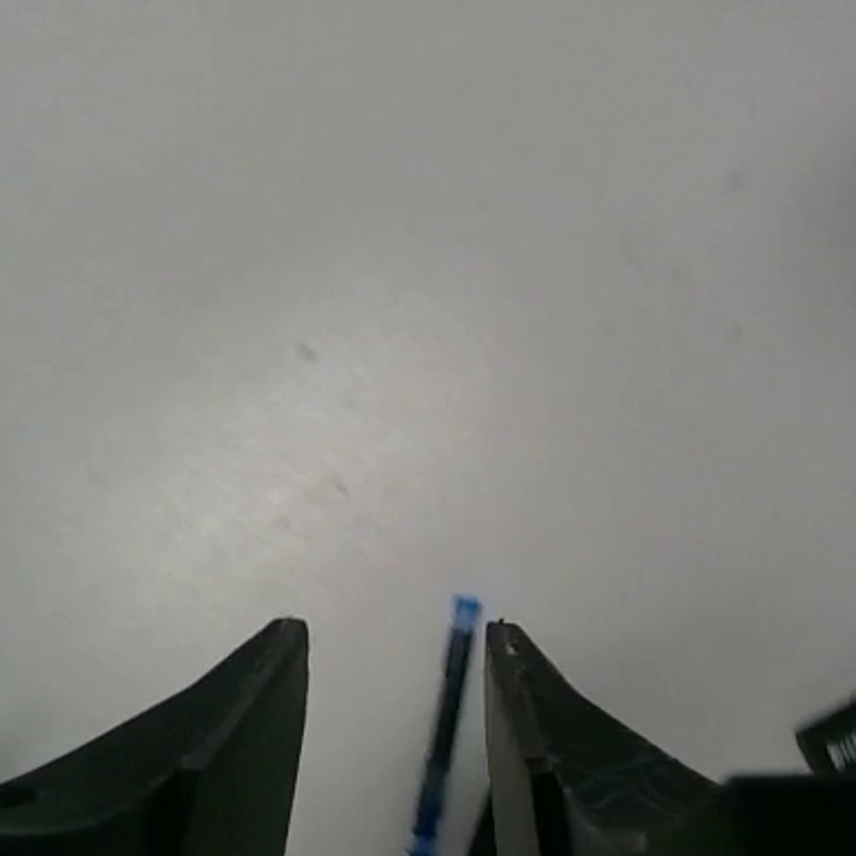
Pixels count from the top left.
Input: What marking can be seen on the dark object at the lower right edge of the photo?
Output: It has pale, letter-like marks that are partly cut off by the edge.
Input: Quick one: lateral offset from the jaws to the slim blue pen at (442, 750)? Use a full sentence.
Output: The lateral move that lines the hand up with the slim blue pen at (442, 750) is 1.1 cm right.
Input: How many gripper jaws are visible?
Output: Two gripper jaws are visible.
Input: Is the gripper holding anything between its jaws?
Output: No, the jaws are open and don't appear to be gripping anything.
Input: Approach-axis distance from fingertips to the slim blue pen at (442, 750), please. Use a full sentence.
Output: The forward distance from the fingertips along the gripper's pointing direction to the slim blue pen at (442, 750) is 5.8 cm.
